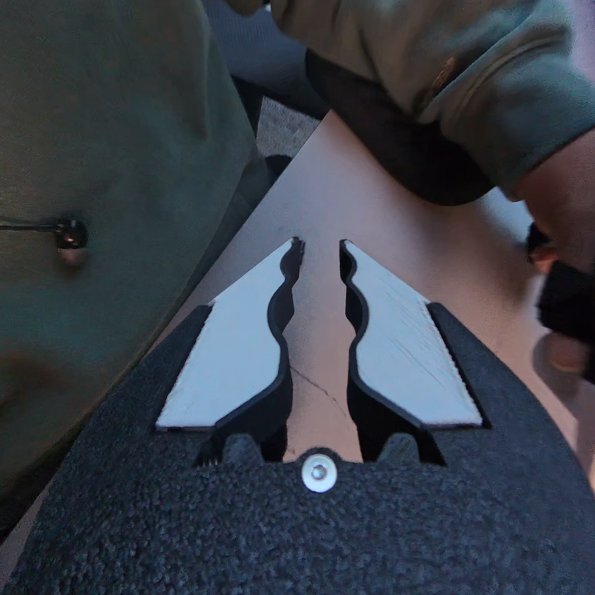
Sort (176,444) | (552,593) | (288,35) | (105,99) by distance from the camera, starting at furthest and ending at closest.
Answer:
(288,35), (105,99), (176,444), (552,593)

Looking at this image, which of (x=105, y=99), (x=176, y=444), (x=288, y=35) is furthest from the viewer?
(x=288, y=35)

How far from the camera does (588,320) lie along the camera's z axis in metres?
0.109

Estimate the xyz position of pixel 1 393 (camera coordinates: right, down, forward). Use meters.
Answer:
(-0.125, 0.039, 0.147)

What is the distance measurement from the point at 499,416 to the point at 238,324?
0.067m

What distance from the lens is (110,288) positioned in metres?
0.165

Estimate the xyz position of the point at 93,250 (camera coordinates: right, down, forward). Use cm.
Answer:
(-9.3, -2.4, 15.1)

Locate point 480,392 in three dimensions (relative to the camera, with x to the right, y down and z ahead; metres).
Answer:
(0.042, 0.021, 0.068)

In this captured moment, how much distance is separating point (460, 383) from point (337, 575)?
0.147 ft

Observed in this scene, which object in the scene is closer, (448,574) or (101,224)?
(448,574)

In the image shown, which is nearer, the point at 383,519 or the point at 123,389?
the point at 383,519

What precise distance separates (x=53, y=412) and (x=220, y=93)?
0.672ft

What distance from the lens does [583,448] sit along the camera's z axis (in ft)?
0.370

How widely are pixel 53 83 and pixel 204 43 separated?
9.5 centimetres

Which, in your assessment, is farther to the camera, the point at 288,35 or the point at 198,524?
the point at 288,35

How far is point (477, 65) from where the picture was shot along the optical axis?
0.150 m

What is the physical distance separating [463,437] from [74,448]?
0.075 m

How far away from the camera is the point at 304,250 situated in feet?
0.688

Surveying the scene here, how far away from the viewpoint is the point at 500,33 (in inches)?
5.77

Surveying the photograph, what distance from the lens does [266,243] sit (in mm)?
211

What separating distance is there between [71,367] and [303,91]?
0.977 feet

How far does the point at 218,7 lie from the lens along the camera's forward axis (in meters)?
0.327

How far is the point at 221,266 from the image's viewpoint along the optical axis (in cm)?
20.8
